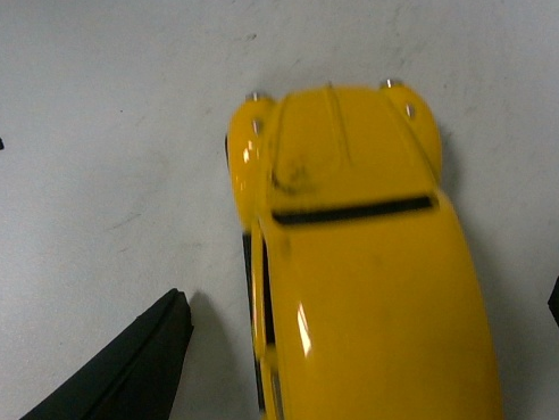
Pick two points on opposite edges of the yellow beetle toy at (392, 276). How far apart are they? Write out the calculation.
Actual size: about 4.3 cm
Opposite edges: (248, 292), (474, 267)
Apparent size = sqrt((474 - 248)^2 + (292 - 267)^2) = 227 px
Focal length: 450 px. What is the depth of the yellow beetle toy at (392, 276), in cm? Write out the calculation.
Depth = focal length * actual size / apparent size = 450 * 4.3 / 227 = 8.5 cm
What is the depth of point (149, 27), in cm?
12.3
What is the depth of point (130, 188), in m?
0.110
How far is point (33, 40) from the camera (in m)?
0.120
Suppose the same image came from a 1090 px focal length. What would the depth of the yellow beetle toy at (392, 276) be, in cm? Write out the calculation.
Depth = focal length * actual size / apparent size = 1090 * 4.3 / 227 = 20.6 cm
